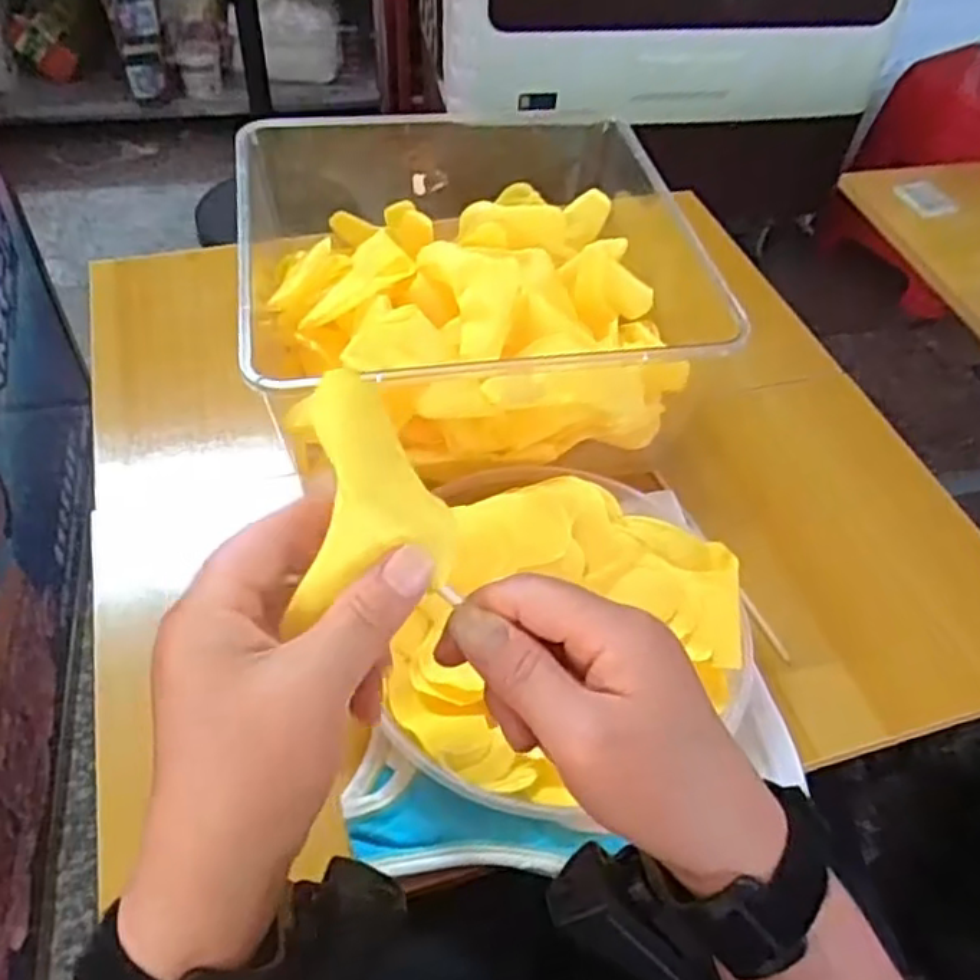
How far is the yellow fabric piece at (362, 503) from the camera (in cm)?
30.0
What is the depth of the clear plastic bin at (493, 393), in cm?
63.2
